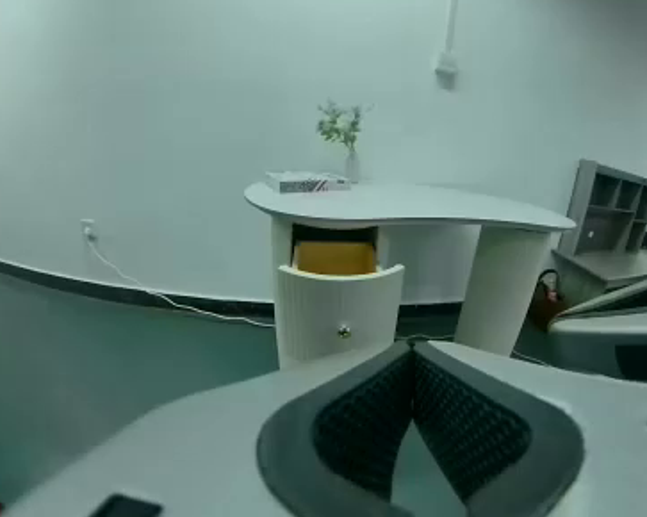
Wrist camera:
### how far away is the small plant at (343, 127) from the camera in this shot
88.1 centimeters

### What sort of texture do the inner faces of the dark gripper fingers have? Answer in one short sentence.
They have a bumpy, repeating textured pattern.

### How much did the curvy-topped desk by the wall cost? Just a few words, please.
Can't tell from the photo.

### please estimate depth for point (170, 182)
117.1 centimeters

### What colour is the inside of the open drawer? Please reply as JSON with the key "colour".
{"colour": "yellowish-brown"}

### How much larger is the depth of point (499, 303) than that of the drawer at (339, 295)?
42.2 centimeters

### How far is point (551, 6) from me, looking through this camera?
71.1 centimeters

